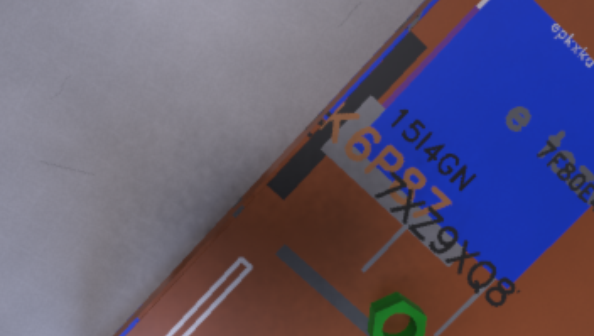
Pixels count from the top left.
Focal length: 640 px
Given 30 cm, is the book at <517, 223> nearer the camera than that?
Yes
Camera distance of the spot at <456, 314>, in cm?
I'd say 16.7 cm.
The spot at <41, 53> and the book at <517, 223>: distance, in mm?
Best guess: 128 mm.
